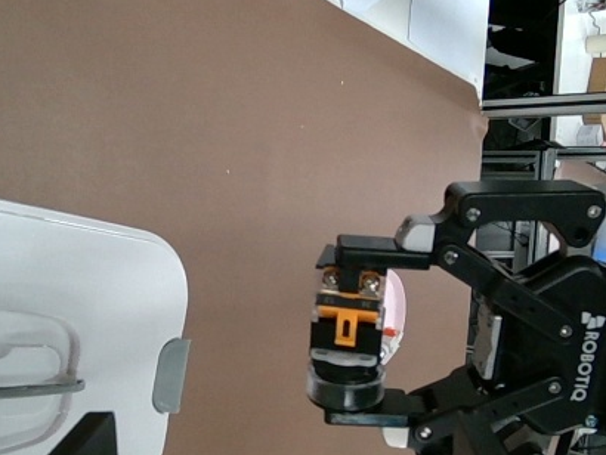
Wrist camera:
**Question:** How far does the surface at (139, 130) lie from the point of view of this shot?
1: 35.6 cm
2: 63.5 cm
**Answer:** 2

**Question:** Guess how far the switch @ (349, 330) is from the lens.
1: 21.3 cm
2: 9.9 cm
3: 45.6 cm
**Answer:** 1

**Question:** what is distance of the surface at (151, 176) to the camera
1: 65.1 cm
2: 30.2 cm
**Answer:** 1

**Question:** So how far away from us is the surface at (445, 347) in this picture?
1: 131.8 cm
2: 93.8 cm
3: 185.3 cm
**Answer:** 1

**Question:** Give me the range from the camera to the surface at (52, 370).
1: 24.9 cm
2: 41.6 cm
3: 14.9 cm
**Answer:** 2

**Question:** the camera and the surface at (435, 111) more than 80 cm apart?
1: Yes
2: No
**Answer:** 1

